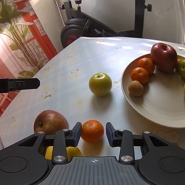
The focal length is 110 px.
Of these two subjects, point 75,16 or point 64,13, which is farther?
point 64,13

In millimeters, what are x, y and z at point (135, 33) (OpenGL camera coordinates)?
(293, 415, -681)

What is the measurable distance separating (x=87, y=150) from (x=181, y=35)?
754 mm

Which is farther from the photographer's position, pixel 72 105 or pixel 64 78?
pixel 64 78

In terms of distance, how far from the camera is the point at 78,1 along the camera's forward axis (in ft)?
2.228

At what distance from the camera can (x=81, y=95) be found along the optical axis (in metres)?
0.263

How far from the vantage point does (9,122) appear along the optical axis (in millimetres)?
293

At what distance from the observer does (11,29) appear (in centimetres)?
51.6

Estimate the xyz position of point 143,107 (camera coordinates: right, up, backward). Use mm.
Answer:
(88, -26, -183)

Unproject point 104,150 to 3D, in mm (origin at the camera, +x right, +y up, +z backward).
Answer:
(18, -90, -162)

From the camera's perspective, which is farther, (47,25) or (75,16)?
(47,25)

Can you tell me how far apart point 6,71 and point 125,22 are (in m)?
1.058

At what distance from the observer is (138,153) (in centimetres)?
12.9

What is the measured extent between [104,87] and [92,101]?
0.044 m

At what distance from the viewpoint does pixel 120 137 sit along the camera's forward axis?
0.094 metres

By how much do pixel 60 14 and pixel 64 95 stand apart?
1.243m

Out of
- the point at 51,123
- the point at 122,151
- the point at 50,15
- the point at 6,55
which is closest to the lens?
the point at 122,151

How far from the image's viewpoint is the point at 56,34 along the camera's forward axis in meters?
1.138

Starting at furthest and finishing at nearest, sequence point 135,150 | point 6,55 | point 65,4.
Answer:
point 65,4 > point 6,55 > point 135,150

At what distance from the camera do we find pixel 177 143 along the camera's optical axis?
4.92 inches

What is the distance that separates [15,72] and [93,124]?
726mm

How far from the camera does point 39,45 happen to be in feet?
2.381

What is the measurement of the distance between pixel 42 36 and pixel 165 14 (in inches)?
39.14
